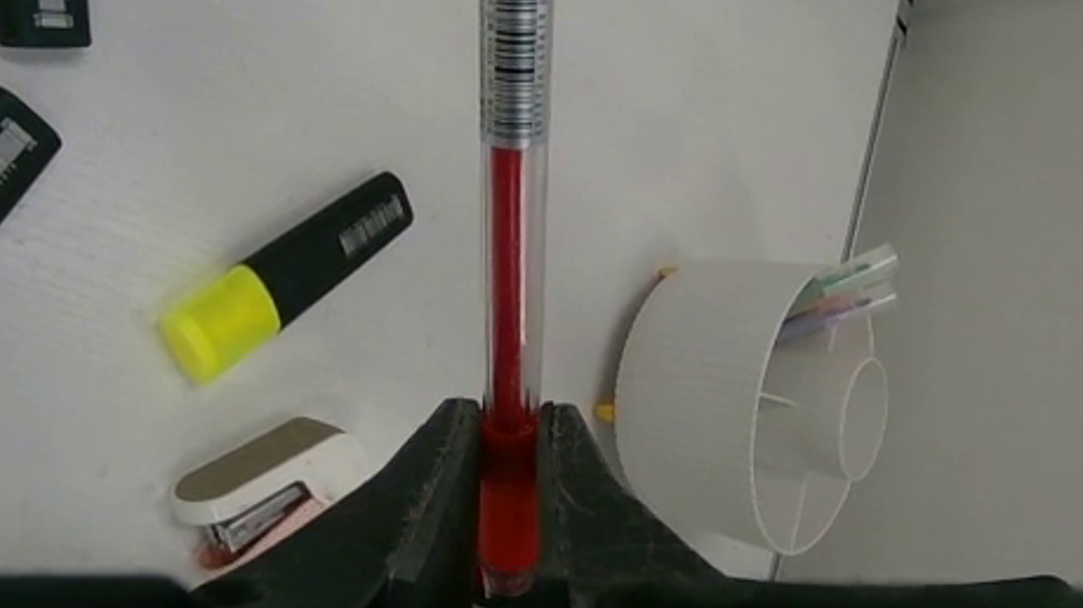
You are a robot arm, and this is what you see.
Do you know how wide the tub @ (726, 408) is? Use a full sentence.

Width-wise, the tub @ (726, 408) comes in at 14.3 cm.

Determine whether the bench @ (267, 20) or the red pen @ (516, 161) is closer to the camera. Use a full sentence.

Of the red pen @ (516, 161) and the bench @ (267, 20), the one nearer the lens is the red pen.

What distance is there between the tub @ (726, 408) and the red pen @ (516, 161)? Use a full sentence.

The direct distance between the tub @ (726, 408) and the red pen @ (516, 161) works out to 31.9 cm.

